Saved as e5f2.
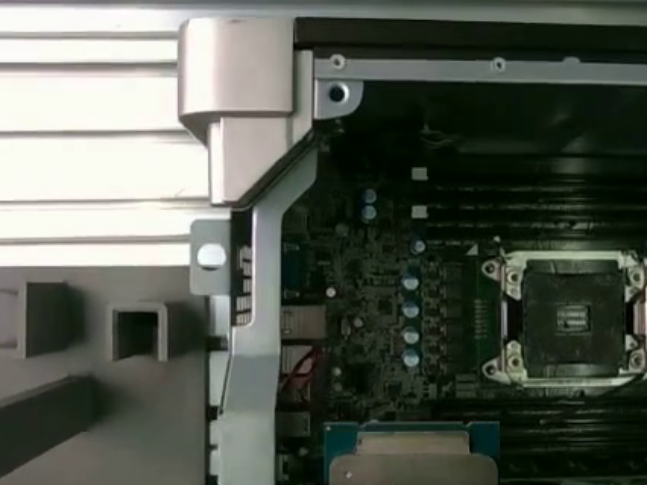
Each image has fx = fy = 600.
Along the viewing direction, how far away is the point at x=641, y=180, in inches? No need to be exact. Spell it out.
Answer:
Thirteen inches
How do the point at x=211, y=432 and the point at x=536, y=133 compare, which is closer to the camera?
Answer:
The point at x=536, y=133
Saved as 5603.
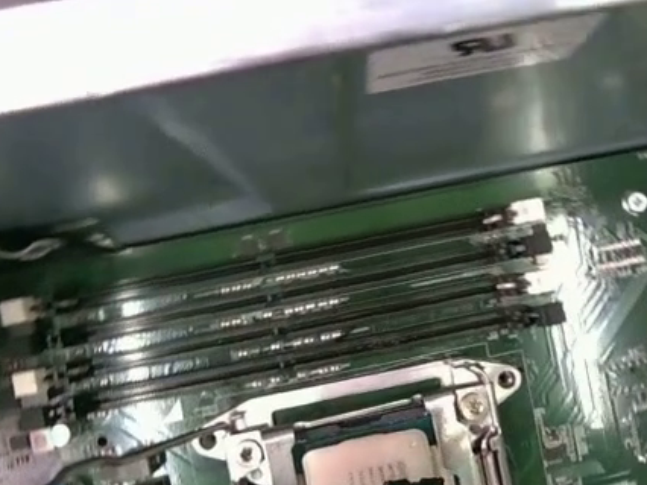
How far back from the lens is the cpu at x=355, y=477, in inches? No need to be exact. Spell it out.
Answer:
Seven inches
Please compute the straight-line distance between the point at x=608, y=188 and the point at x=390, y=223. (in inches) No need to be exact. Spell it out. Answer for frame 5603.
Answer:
Three inches
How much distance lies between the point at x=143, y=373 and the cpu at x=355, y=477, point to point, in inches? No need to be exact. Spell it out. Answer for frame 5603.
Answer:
Three inches
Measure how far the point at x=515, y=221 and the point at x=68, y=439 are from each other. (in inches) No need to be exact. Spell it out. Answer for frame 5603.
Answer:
Six inches
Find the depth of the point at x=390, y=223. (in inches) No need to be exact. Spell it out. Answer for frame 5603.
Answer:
Seven inches
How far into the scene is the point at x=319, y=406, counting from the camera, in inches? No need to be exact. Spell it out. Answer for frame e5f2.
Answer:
Thirteen inches
